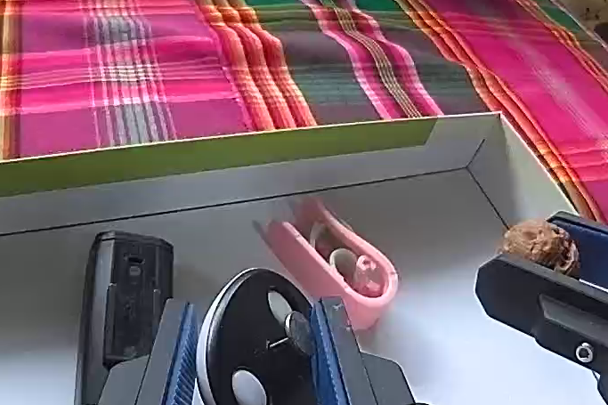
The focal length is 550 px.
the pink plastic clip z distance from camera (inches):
7.3
